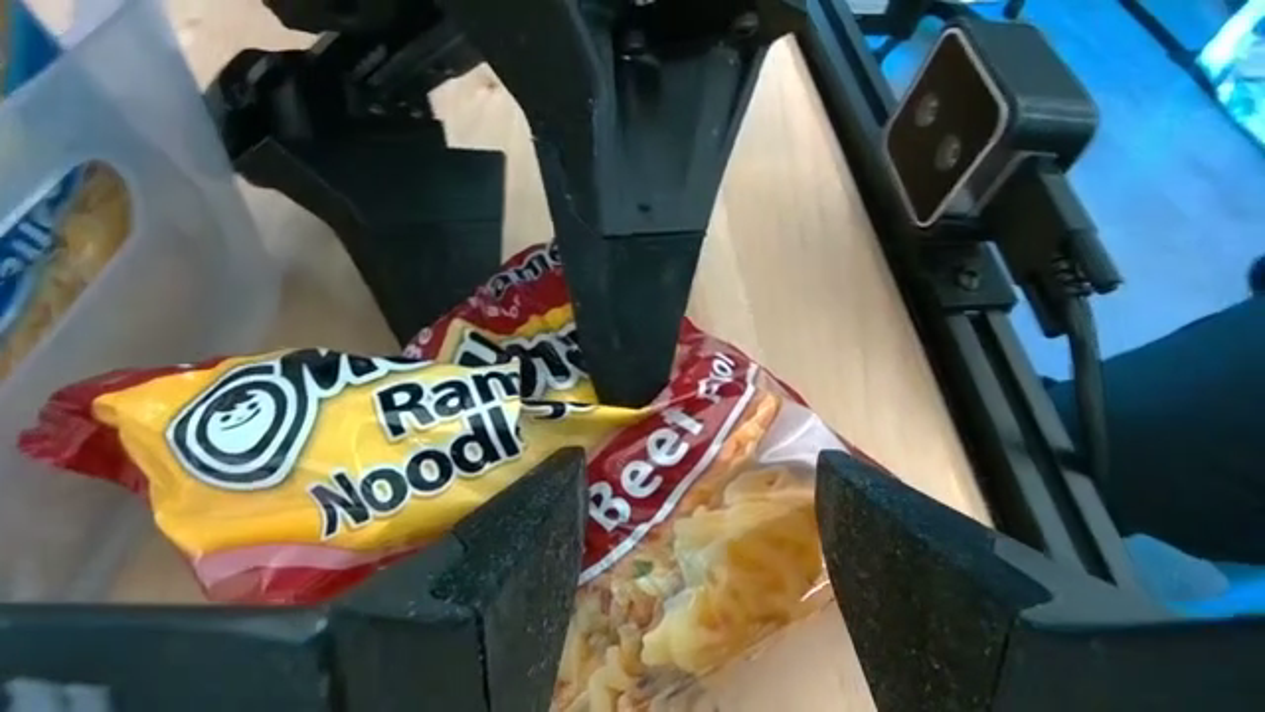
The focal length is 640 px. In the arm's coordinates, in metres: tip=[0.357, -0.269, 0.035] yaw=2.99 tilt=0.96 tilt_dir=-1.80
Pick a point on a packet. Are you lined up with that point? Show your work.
Packet: pixel (309, 457)
Spot straight below the gripper: (697, 473)
Offset right in the picture: about -0.061 m
Offset up in the picture: about -0.003 m
Picture right, in the arm's axes = (cos(yaw), sin(yaw)) = (cos(2.99), sin(2.99)) = (-0.989, 0.151)
Picture up, in the arm's axes = (-sin(yaw), cos(yaw)) = (-0.151, -0.989)
Move = offset right * picture right + offset up * picture up = -0.061 * (-0.989, 0.151) + (-0.003) * (-0.151, -0.989) = (0.061, -0.006) m
New position = tip + move = (0.357, -0.269) + (0.061, -0.006) = (0.418, -0.275) m
Length of the move = sqrt(0.061^2 + (-0.006)^2) = 0.061 m
Lined up (within 0.02 m)? 0.061 >= 0.02, so no
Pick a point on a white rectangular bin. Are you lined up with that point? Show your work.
White rectangular bin: pixel (155, 139)
Spot straight below the gripper: (697, 473)
Offset right in the picture: about -0.106 m
Offset up in the picture: about 0.061 m
Picture right, in the arm's axes = (cos(yaw), sin(yaw)) = (cos(2.99), sin(2.99)) = (-0.989, 0.151)
Picture up, in the arm's axes = (-sin(yaw), cos(yaw)) = (-0.151, -0.989)
Move = offset right * picture right + offset up * picture up = -0.106 * (-0.989, 0.151) + 0.061 * (-0.151, -0.989) = (0.096, -0.076) m
New position = tip + move = (0.357, -0.269) + (0.096, -0.076) = (0.453, -0.345) m
Length of the move = sqrt(0.096^2 + (-0.076)^2) = 0.122 m
Lined up (within 0.02 m)? 0.122 >= 0.02, so no
